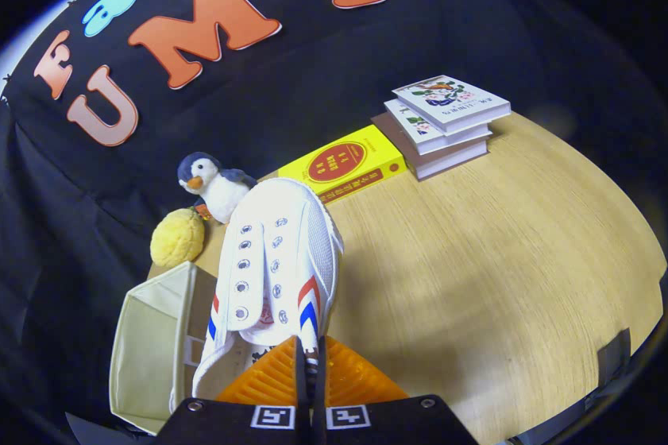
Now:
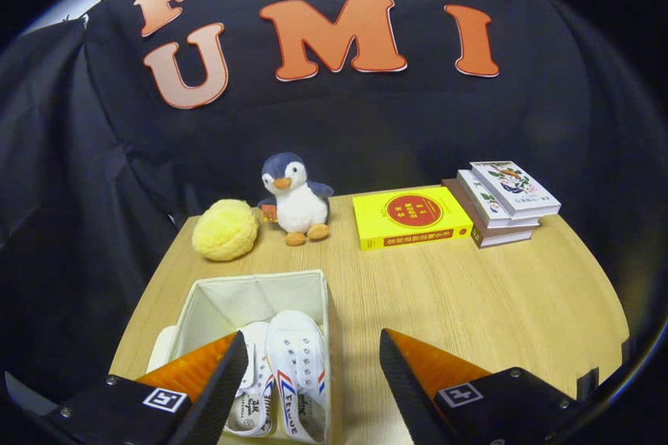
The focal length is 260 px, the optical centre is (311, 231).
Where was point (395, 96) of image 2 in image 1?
[287, 56]
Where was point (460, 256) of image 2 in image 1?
[394, 196]
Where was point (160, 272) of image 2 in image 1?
hidden
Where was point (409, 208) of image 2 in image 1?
[330, 161]
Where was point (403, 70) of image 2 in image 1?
[279, 31]
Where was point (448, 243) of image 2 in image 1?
[380, 185]
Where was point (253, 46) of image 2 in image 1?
[139, 71]
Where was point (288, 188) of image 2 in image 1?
[203, 185]
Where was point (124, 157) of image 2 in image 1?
[94, 203]
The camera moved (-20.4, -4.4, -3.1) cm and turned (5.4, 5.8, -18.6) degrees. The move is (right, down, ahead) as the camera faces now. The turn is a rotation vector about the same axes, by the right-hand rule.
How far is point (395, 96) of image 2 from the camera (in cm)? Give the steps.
Same point in image 1: (287, 56)
Lens distortion: too large to triangulate
Depth by eye ≈ 62.8 cm
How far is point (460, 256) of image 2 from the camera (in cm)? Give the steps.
Same point in image 1: (394, 196)
Lens distortion: too large to triangulate
Depth by eye ≈ 48.3 cm
